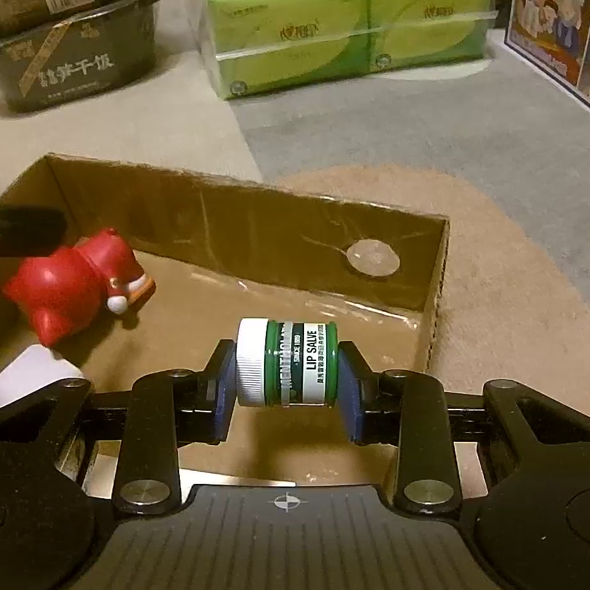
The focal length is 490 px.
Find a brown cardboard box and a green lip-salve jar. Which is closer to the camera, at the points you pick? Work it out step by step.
Brown cardboard box: pixel (224, 248), depth ~ 24.0 cm
Green lip-salve jar: pixel (285, 360), depth ~ 13.1 cm
Compare the depths: 13.1 < 24.0
Answer: green lip-salve jar
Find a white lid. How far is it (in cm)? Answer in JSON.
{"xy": [253, 327], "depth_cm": 13.7}
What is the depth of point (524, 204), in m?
0.28
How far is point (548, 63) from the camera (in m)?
0.39
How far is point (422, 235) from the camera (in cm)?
19.4
